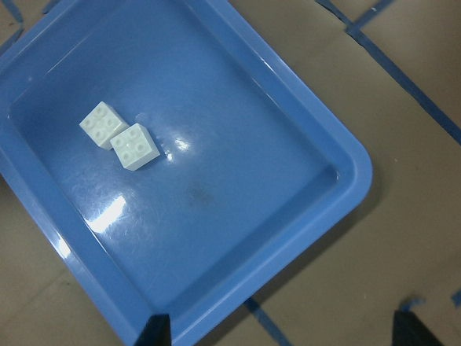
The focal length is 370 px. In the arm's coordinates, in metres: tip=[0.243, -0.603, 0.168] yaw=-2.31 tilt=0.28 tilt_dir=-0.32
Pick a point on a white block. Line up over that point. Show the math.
White block: pixel (135, 149)
Going straight down, the gripper lands at: (290, 280)
Gap right in the image ≈ -0.138 m
Gap up in the image ≈ 0.122 m
Image right, in the arm's axes = (cos(yaw), sin(yaw)) = (cos(-2.31), sin(-2.31)) = (-0.674, -0.739)
Image up, in the arm's axes = (-sin(yaw), cos(yaw)) = (0.739, -0.674)
Move = gap right × image right + gap up × image up = -0.138 × (-0.674, -0.739) + 0.122 × (0.739, -0.674) = (0.183, 0.020) m
Goal = tip + move = (0.243, -0.603) + (0.183, 0.020) = (0.426, -0.583) m
Length of the move = √(0.183² + 0.020²) = 0.184 m
Lined up before moving (within 0.02 m)? 0.184 ≥ 0.02, so no
